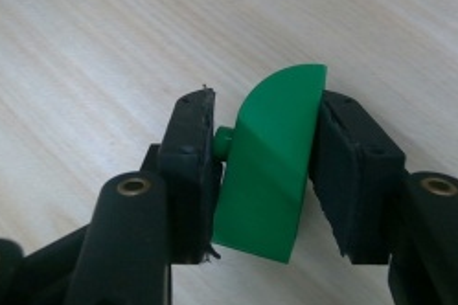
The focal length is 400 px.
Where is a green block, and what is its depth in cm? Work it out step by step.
Location: (265, 147)
Edge pixels: (243, 251), (276, 74)
Size in pixels = √((276 - 243)² + (251 - 74)²) = 180 px
Actual size ≈ 4.2 cm
Depth = focal length × actual size / size in pixels = 400 × 4.2 / 180 = 9.3 cm
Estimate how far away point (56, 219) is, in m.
0.136
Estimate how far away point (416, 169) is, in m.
0.120
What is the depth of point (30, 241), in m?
0.136
